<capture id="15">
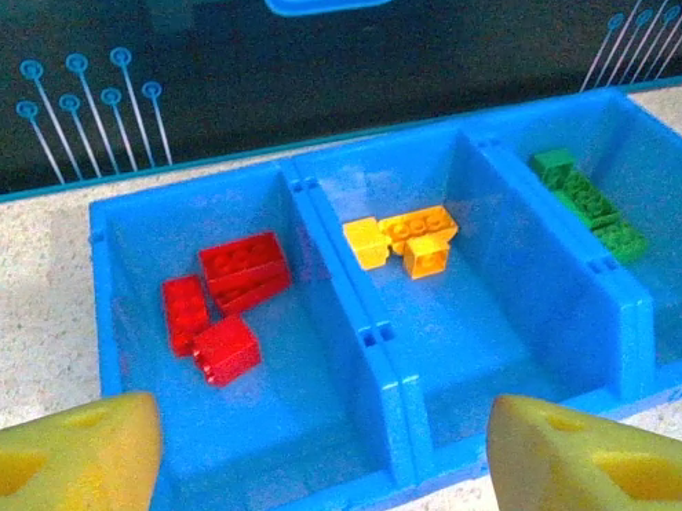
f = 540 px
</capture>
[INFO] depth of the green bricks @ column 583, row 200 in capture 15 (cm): 49.2
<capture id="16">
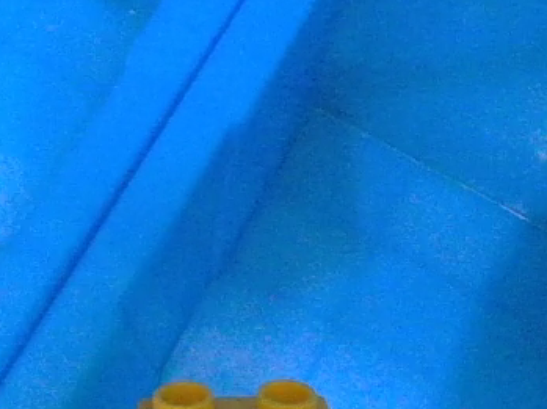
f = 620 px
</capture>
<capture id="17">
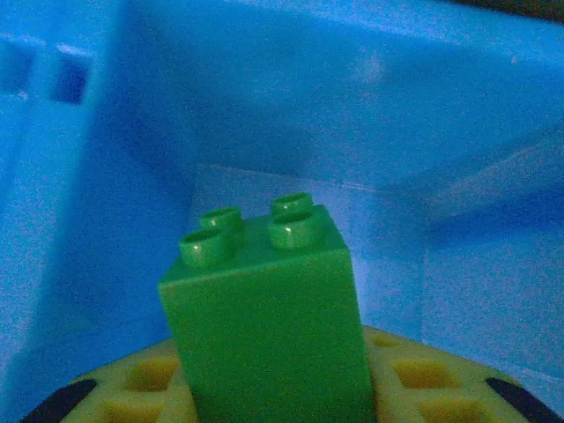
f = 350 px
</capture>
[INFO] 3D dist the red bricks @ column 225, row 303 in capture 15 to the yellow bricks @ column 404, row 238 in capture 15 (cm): 16.4
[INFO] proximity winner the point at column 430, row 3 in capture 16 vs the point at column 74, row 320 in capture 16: point at column 74, row 320 in capture 16
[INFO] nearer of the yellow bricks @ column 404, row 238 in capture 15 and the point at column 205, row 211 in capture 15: point at column 205, row 211 in capture 15
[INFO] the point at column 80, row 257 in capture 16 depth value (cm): 9.1
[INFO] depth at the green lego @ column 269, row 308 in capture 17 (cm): 5.6
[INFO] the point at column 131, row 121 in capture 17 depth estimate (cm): 8.9
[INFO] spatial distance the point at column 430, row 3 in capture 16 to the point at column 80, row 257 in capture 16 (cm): 12.1
